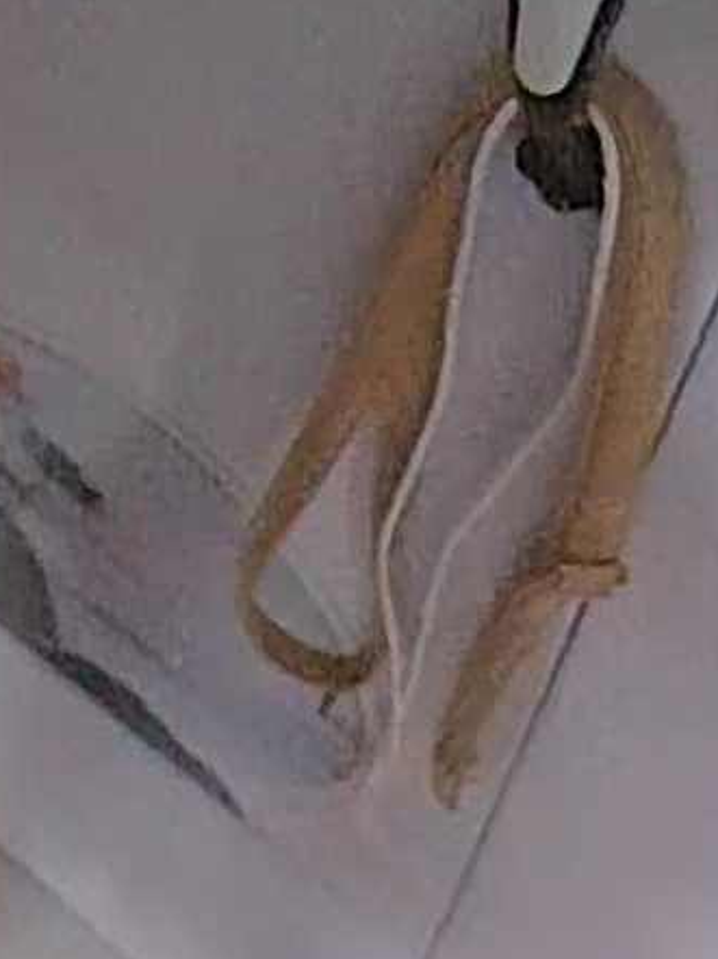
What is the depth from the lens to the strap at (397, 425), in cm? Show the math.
Edge pixels: (676, 126), (363, 766)
Physical size parallel to the image plane ≈ 20.9 cm
Size in pixels = √((676 - 363)² + (766 - 126)²) = 712 px
Focal length ≈ 1570 px
Distance from the camera = focal length · physical size / size in pixels = 1570 · 20.9 / 712 = 46.1 cm
